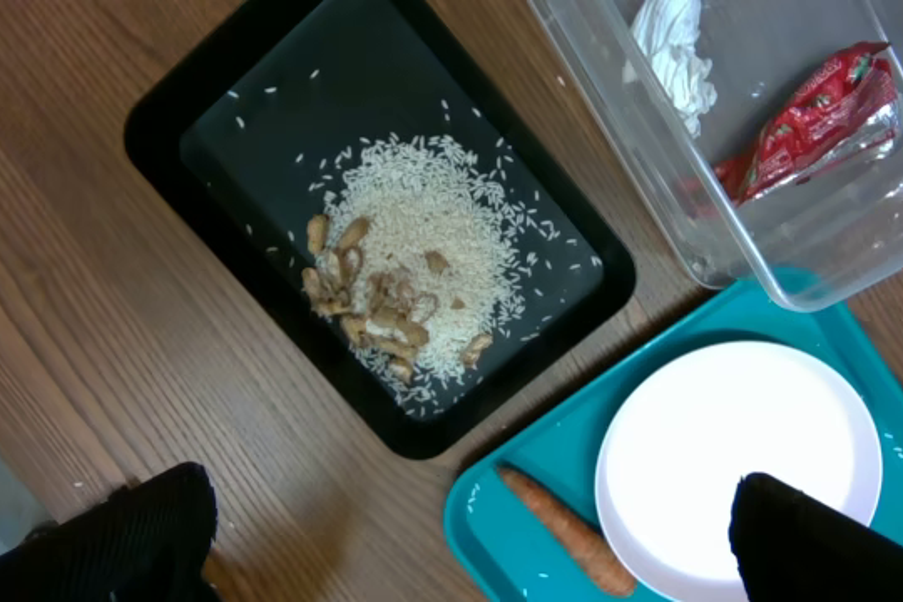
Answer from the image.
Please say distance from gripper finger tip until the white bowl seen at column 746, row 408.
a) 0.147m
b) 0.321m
b
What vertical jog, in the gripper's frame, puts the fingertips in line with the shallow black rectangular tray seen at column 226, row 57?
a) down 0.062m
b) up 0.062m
b
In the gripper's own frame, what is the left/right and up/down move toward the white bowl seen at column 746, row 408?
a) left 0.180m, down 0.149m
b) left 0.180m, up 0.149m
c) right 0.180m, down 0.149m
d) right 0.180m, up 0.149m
c
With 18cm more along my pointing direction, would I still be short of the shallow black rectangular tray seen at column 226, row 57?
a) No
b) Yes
b
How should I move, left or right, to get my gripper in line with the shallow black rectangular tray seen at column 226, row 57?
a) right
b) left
b
